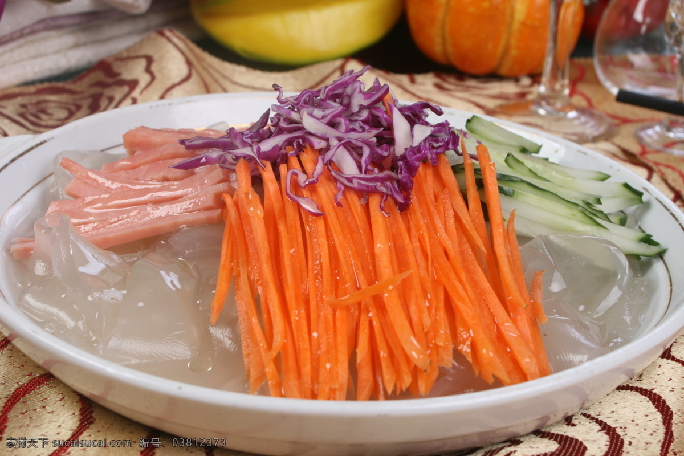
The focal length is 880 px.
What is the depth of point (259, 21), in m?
0.58
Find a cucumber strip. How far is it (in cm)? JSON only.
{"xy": [571, 226], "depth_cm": 34.3}
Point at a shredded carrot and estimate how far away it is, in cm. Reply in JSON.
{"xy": [375, 284], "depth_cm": 28.4}
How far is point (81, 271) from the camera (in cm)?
30.5
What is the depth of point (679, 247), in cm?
34.0
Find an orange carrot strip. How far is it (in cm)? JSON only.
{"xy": [287, 292], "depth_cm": 28.7}
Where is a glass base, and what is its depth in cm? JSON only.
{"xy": [560, 119], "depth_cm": 55.4}
